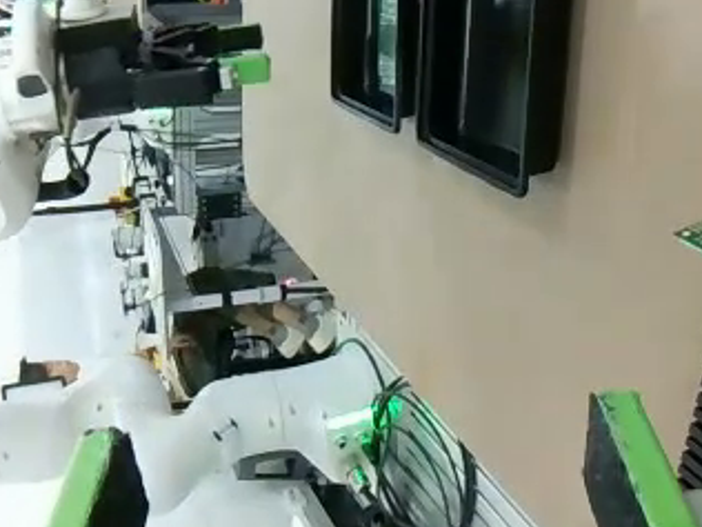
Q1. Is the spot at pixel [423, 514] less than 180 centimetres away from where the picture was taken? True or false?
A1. true

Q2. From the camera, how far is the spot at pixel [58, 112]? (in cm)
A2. about 60.8 centimetres

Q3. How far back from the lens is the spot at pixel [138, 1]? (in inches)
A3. about 91.3 inches

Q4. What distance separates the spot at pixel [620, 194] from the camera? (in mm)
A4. about 398 millimetres

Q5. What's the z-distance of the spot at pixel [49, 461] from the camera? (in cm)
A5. about 100.8 centimetres

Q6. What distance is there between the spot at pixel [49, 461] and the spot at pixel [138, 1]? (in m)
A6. about 1.704 metres

